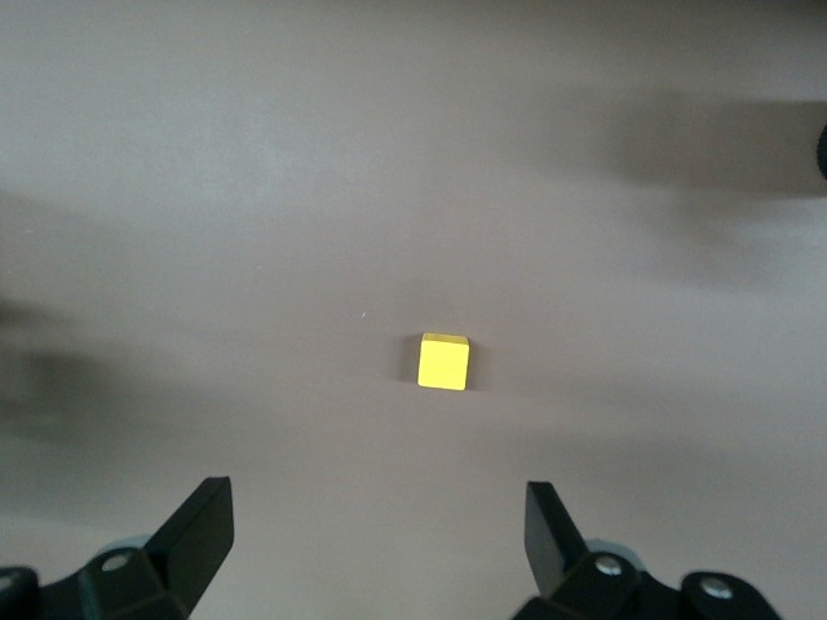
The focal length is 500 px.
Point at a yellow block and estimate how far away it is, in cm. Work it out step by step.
Position in the image: (443, 355)
Edges: (421, 359), (467, 363)
Apparent span = √((467 - 421)² + (363 - 359)²) = 46 px
True span ≈ 4.8 cm
Depth = focal length · true span / apparent span = 500 · 4.8 / 46 = 52.2 cm
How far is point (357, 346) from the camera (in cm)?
57.5
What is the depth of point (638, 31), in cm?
51.0
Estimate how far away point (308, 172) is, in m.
0.551
